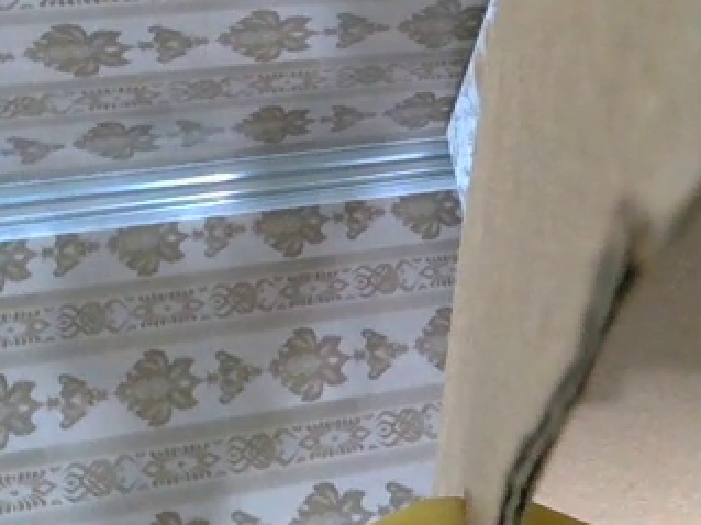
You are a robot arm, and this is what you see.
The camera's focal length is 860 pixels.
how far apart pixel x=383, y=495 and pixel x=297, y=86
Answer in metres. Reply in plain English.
The 3D distance between pixel x=383, y=495 and pixel x=297, y=86 comes to 0.366 meters.
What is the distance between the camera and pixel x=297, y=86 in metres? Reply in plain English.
From the look of it, pixel x=297, y=86 is 0.727 meters from the camera.
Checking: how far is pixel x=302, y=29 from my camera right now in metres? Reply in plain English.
From the viewpoint of this photo, pixel x=302, y=29 is 0.644 meters away.
